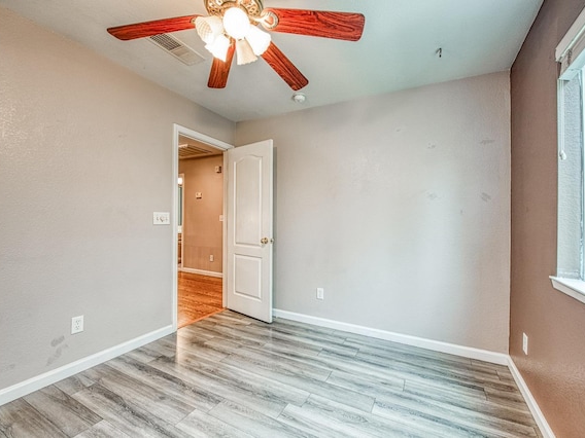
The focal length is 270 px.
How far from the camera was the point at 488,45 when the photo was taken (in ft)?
6.04

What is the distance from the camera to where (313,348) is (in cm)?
244

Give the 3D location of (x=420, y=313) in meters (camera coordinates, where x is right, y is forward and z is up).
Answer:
(1.18, 2.43, -0.87)

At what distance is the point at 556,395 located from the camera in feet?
4.23

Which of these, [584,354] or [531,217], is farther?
[531,217]

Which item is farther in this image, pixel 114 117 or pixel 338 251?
pixel 338 251

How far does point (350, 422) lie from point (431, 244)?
1561 mm

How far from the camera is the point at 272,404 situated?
1.70 metres

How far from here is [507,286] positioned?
2.12 meters

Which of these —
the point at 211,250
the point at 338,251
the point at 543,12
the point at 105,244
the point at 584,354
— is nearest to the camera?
the point at 584,354

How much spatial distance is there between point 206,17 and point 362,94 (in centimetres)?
180

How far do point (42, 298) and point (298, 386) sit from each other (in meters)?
1.84

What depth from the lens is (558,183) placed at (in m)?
1.29

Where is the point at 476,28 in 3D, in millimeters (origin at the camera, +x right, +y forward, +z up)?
(1178, 1683, 1220)

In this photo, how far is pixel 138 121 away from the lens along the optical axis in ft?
8.04

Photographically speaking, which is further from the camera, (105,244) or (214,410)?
(105,244)

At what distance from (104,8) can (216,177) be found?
12.2ft

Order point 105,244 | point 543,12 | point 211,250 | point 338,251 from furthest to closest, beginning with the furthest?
point 211,250
point 338,251
point 105,244
point 543,12

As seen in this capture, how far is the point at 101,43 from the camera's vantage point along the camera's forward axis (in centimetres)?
203

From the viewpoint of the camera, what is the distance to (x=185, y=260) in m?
5.88

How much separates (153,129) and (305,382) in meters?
2.53

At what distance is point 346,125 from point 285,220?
1.24 meters

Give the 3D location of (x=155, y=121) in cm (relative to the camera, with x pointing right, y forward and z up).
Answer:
(-128, 258, 91)
